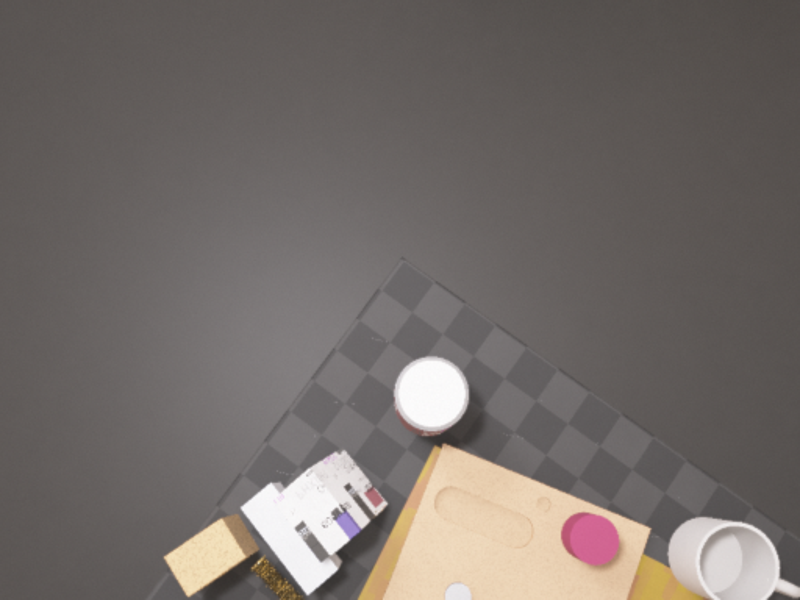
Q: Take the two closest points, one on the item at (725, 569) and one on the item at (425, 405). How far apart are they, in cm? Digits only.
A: 24.4
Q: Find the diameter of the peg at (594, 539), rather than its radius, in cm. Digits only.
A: 4.6
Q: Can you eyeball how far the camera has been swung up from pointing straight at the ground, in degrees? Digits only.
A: 11
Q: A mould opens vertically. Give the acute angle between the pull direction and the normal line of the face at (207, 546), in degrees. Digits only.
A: 0
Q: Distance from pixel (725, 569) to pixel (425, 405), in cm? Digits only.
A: 35.5
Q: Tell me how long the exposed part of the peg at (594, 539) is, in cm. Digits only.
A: 4.6
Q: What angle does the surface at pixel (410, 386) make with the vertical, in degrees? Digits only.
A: 89
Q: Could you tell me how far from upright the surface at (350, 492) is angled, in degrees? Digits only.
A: 21
